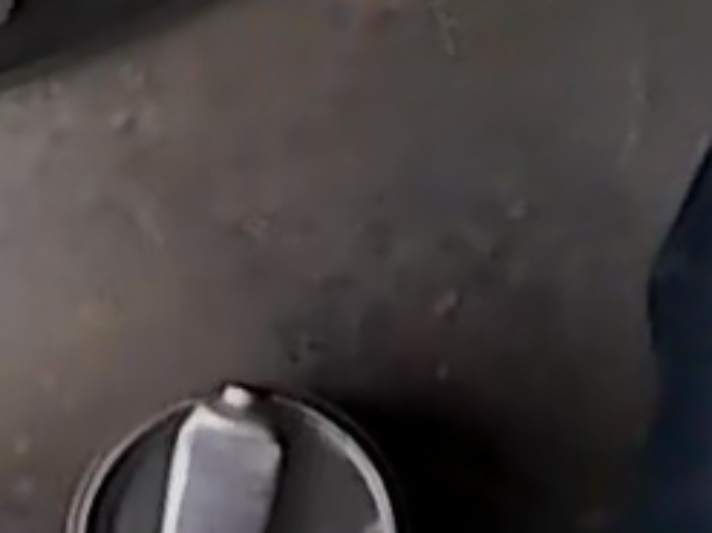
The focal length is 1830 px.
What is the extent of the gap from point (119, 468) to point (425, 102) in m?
0.287

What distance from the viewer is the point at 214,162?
0.983 metres

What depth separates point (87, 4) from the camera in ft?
2.949

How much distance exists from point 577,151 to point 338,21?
0.474 feet

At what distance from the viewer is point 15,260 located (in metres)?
0.975

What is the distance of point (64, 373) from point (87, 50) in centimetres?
17.8

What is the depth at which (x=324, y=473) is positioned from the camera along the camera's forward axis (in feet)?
2.679

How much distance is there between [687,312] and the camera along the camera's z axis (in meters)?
0.739

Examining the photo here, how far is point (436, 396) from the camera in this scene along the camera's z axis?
0.955 meters

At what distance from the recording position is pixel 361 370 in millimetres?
958

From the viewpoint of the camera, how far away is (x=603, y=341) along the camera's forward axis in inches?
38.30

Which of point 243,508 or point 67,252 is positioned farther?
point 67,252

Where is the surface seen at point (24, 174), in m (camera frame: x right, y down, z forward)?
(-0.178, -0.050, 0.977)

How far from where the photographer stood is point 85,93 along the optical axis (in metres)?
0.989

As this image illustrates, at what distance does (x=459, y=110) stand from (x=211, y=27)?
140 mm

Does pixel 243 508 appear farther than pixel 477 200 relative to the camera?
No

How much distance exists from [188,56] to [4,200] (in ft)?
0.415

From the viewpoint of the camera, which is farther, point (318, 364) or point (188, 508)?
point (318, 364)

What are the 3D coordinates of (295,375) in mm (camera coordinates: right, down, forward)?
(-32, 57, 960)

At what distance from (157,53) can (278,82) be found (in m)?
0.068

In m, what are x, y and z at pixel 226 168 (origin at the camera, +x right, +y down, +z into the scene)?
(-0.070, -0.052, 0.983)
